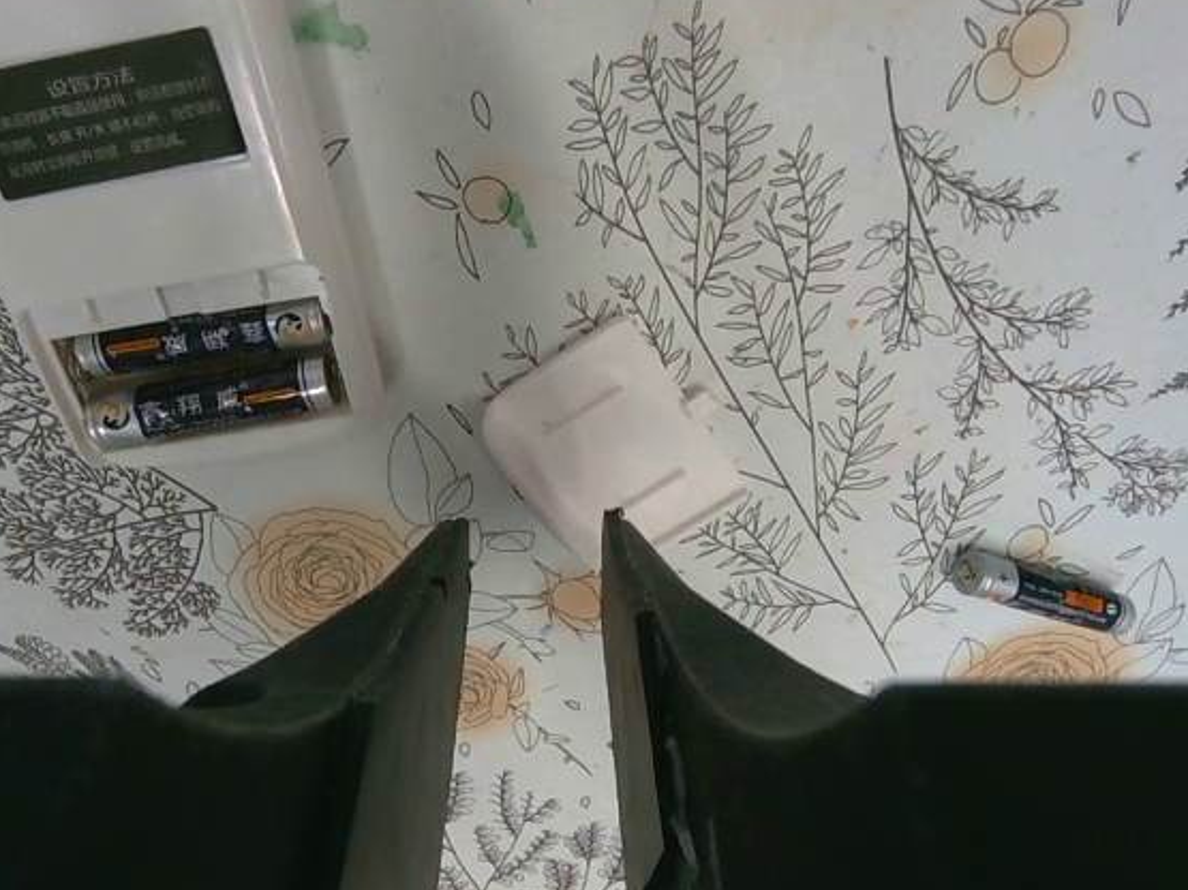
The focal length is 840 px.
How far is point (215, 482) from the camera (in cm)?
16.6
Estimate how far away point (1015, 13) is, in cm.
13.3
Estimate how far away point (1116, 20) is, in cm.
13.4
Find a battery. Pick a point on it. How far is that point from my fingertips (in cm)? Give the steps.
Where the fingertips would meet: pixel (534, 537), depth ~ 14.9 cm
Battery: pixel (277, 328), depth ~ 13.8 cm
Ahead = object depth - fingertip depth = 13.8 - 14.9 = -1.1 cm
Right of the fingertips ~ -4.2 cm
Down from the fingertips ~ -3.6 cm
Distance = sqrt(ahead**2 + right**2 + down**2) = sqrt((-1.1)**2 + (-4.2)**2 + (-3.6)**2) = 5.6 cm
